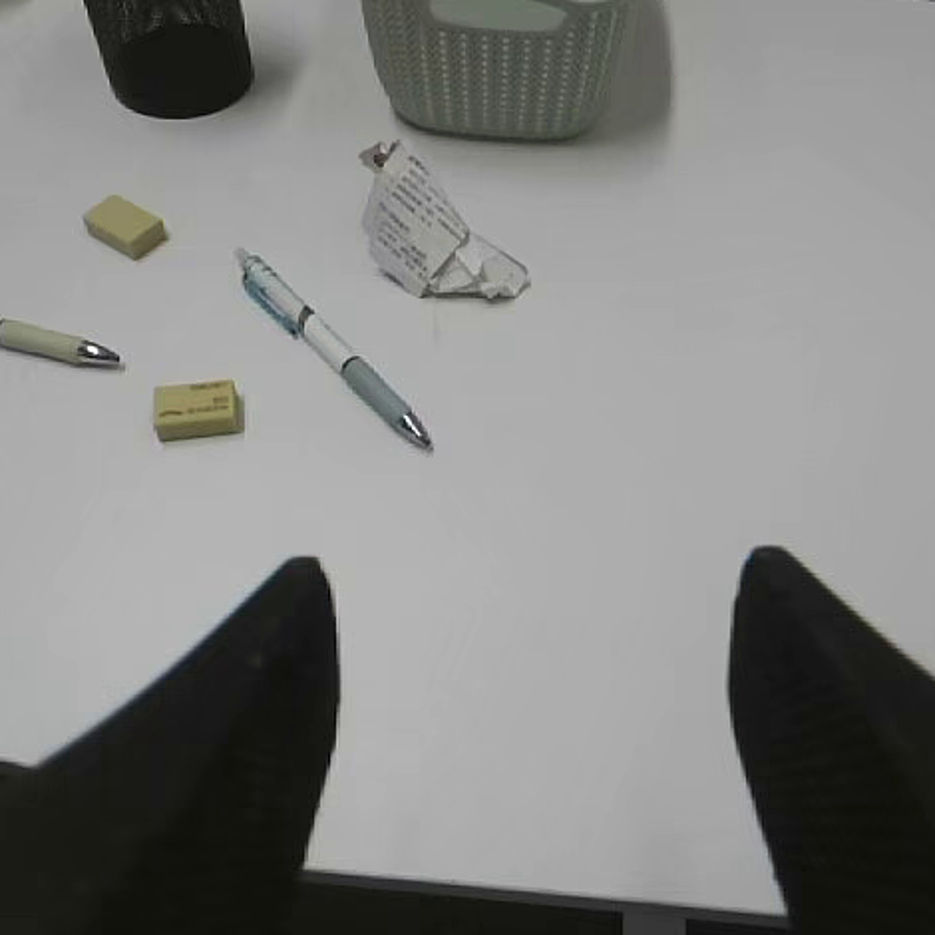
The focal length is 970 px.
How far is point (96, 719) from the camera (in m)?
0.33
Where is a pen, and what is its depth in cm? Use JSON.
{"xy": [261, 283], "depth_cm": 45.0}
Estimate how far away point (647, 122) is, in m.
0.55
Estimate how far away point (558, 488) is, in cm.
40.1
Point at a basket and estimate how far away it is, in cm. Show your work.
Position in the image: (478, 58)
Endpoints: (374, 59), (615, 59)
Span in pixels = 615 - 374 = 241 px
Actual span ≈ 12.4 cm
Distance = focal length × actual span / span in pixels = 970 × 12.4 / 241 = 49.9 cm
